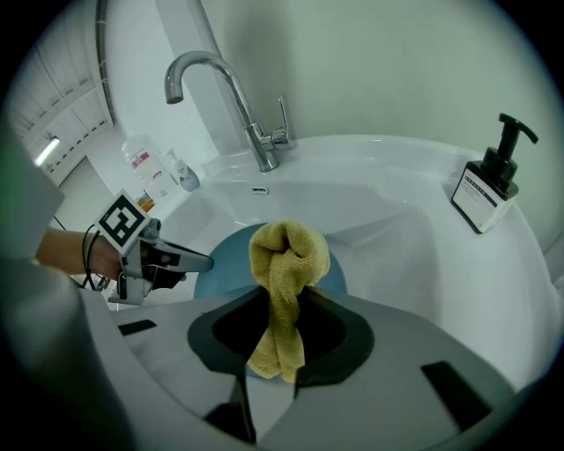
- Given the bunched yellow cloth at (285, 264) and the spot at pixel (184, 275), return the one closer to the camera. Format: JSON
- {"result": "bunched yellow cloth at (285, 264)"}
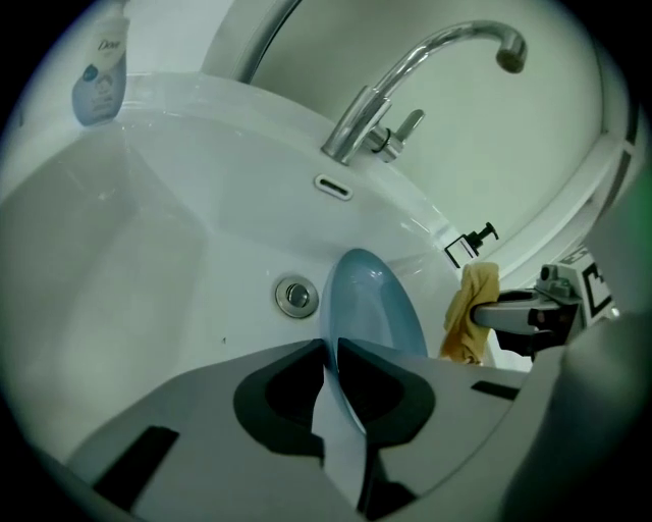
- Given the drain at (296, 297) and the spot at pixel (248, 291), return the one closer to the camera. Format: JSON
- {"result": "spot at pixel (248, 291)"}
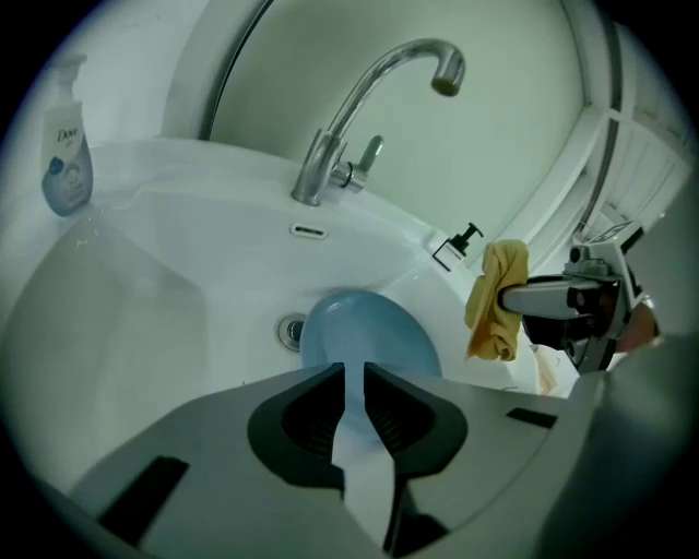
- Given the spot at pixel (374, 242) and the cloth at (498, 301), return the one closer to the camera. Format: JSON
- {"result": "cloth at (498, 301)"}
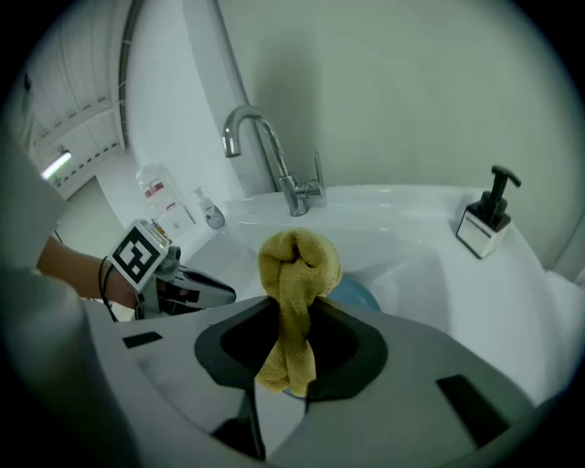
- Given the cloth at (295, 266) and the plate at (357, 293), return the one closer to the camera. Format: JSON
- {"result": "cloth"}
